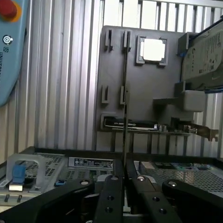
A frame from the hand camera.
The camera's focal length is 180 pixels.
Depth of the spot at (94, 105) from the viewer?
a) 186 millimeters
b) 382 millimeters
b)
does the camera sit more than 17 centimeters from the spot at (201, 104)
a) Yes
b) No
a)
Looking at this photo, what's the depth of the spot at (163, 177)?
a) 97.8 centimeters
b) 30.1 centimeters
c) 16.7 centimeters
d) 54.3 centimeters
b)
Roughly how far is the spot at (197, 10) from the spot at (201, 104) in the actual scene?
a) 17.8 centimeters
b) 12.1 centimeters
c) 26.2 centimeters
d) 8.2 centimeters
c)
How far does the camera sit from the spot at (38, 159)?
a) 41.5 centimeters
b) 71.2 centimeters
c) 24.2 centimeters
c)
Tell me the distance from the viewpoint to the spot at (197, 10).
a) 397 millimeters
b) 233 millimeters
a)
